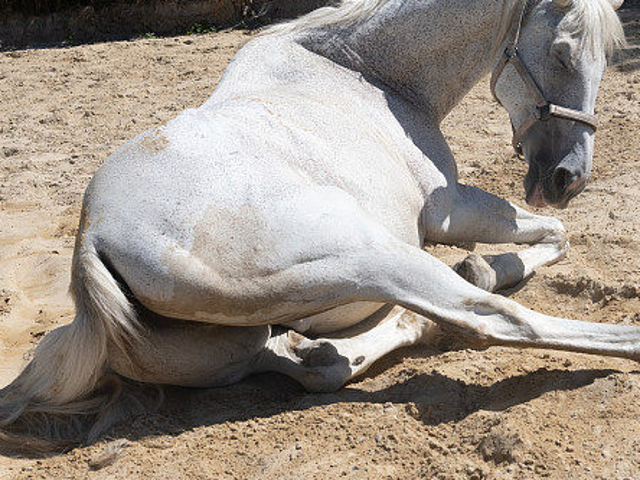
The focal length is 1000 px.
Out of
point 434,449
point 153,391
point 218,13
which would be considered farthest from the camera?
point 218,13

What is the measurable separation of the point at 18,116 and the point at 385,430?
4454 mm

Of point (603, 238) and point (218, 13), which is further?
point (218, 13)

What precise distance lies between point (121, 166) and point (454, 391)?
125cm

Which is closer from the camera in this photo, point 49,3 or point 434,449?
point 434,449

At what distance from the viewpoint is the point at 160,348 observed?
3.12 meters

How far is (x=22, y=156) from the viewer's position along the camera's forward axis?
5.89m

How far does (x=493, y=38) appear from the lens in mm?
3677

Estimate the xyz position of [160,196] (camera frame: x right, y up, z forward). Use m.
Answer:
(-0.47, 0.13, 3.02)

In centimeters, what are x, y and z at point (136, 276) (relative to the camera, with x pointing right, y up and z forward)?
(-53, -10, 296)

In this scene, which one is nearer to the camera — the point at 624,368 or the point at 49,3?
the point at 624,368

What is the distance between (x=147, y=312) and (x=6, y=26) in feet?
21.9

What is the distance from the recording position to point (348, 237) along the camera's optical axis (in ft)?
9.96

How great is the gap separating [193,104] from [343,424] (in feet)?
12.3

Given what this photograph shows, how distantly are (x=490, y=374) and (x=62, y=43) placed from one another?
661 cm

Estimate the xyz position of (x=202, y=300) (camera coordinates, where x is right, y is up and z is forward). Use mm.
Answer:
(-338, -174, 2959)

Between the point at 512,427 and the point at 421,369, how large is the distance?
0.59 metres

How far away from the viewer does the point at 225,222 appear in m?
2.98

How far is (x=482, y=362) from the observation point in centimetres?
337

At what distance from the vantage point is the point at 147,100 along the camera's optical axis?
21.7 feet

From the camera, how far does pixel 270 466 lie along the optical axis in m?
2.86

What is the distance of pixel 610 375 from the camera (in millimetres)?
3064

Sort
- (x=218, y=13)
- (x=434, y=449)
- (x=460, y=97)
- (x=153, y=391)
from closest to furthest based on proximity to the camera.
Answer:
(x=434, y=449) < (x=153, y=391) < (x=460, y=97) < (x=218, y=13)
